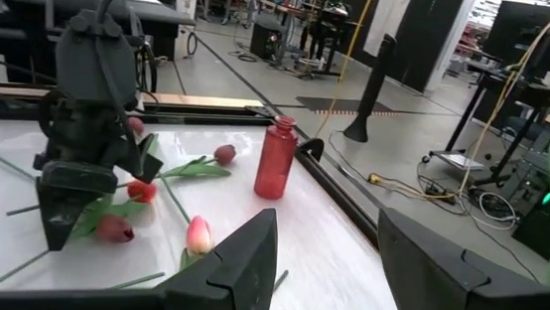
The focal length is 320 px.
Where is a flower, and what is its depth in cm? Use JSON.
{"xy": [113, 231], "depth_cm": 36.4}
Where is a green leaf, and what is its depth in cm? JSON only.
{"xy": [96, 216], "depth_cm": 38.6}
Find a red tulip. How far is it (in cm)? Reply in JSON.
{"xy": [147, 192], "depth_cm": 43.7}
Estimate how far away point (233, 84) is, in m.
3.781
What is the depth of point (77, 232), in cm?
37.2
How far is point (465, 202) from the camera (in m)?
2.679
